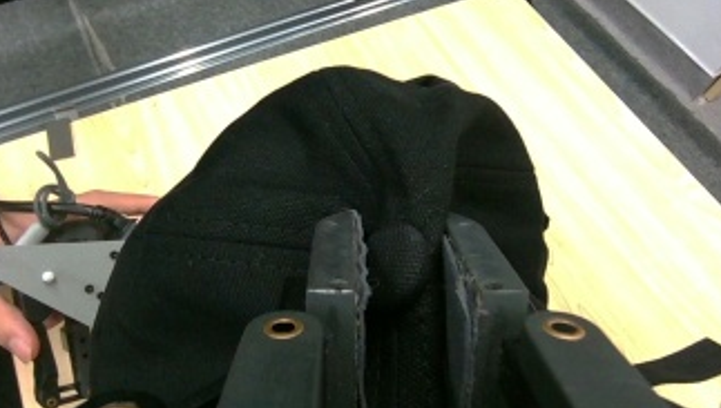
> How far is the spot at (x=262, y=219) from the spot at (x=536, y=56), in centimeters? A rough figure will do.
Close to 50 centimeters.
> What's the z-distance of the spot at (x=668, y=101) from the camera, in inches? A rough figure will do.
The spot at (x=668, y=101) sits about 54 inches away.
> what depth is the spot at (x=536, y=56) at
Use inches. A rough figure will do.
21 inches.
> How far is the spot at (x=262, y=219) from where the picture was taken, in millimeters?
That's 126 millimeters.
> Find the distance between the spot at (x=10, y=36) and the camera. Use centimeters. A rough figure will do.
Depth: 131 centimeters.
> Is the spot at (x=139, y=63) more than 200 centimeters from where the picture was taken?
No.
